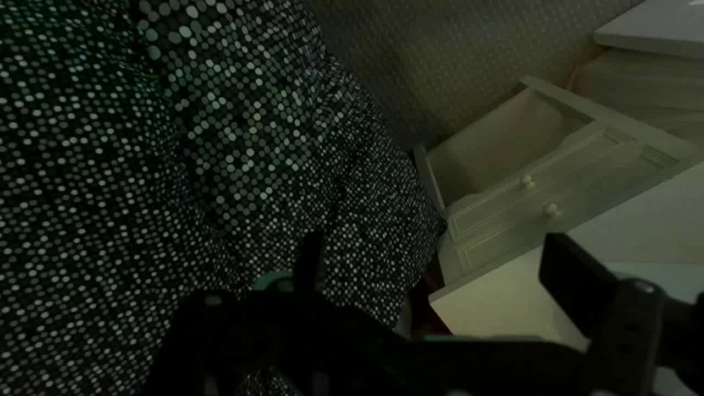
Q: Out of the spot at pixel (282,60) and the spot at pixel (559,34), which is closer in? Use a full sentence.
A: Of the spot at pixel (282,60) and the spot at pixel (559,34), nearest the camera position is the spot at pixel (282,60).
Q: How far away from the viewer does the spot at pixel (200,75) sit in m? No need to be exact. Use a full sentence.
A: Looking through the camera, the spot at pixel (200,75) is about 0.43 metres away.
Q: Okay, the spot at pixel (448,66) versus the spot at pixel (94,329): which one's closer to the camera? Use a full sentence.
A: Comparing the spot at pixel (448,66) with the spot at pixel (94,329), the nearer to the camera is the spot at pixel (94,329).
